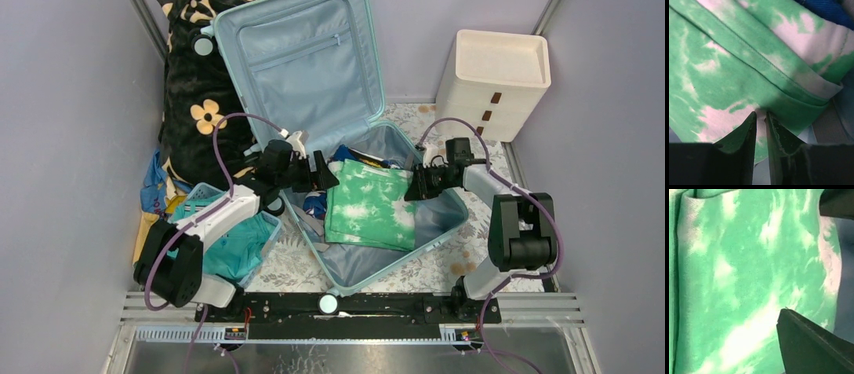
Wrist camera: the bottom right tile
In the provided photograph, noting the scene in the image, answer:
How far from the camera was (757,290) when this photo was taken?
0.24m

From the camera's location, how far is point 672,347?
186mm

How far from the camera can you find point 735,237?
202 mm

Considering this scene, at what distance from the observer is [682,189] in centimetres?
15.7

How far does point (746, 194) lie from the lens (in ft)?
0.67

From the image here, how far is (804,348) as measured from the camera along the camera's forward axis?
4.82 inches

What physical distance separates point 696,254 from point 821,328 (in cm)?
7.3

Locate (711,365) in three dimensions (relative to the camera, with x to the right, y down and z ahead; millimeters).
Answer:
(-32, 52, 216)

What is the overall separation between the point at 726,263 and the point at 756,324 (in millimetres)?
67

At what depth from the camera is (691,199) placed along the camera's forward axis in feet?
0.51

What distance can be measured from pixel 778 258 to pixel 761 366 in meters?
0.09

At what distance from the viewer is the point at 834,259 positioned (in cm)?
35.8

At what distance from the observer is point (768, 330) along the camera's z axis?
268mm

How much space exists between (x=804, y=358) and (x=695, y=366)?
3.85 inches

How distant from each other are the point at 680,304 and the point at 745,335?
80 millimetres

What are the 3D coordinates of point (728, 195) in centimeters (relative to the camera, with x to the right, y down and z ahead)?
(-1.8, -4.6, 18.3)

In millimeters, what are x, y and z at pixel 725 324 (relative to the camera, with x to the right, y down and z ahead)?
(-23, 26, 217)
